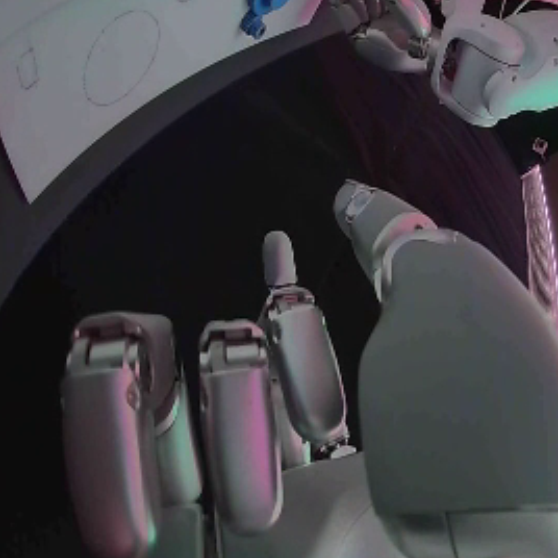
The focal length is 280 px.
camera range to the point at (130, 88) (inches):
7.6
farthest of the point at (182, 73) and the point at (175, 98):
point at (175, 98)
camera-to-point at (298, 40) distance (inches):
15.9
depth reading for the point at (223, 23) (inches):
9.0
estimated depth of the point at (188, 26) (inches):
7.7
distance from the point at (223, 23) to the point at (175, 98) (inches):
3.3
